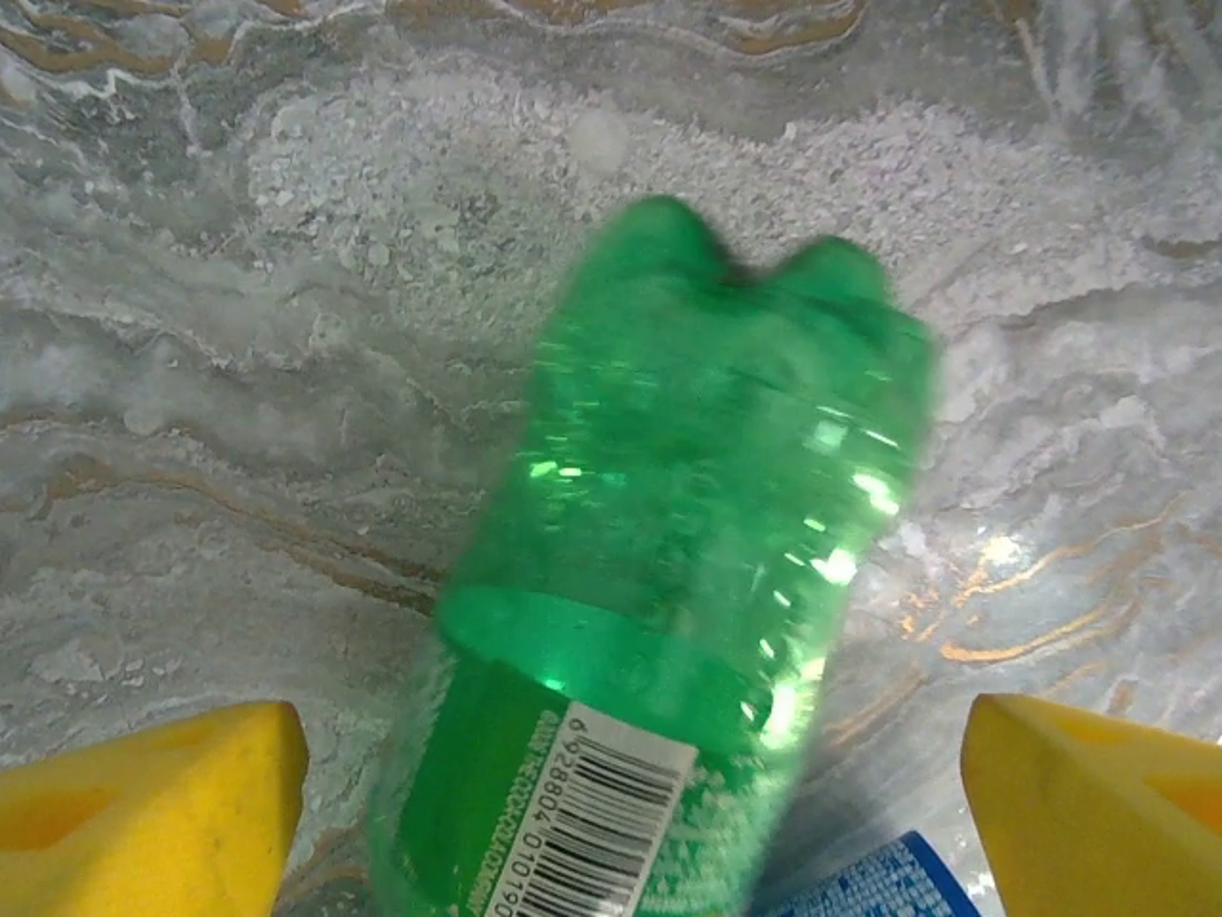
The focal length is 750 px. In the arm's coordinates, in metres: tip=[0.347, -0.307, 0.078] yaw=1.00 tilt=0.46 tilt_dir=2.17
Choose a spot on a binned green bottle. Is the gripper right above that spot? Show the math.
Binned green bottle: at (600, 736)
Where the gripper would land: (630, 741)
Error right in the picture ≈ -0.004 m
Error up in the picture ≈ 0.002 m
Picture right, in the arm's axes = (cos(yaw), sin(yaw)) = (cos(1.00), sin(1.00)) = (0.540, 0.841)
Picture up, in the arm's axes = (-sin(yaw), cos(yaw)) = (-0.841, 0.540)
Move = error right * picture right + error up * picture up = -0.004 * (0.540, 0.841) + 0.002 * (-0.841, 0.540) = (-0.004, -0.002) m
Target = tip + move = (0.347, -0.307) + (-0.004, -0.002) = (0.343, -0.309) m
Distance to move = sqrt((-0.004)^2 + (-0.002)^2) = 0.004 m
Lined up (within 0.02 m)? 0.004 < 0.02, so yes
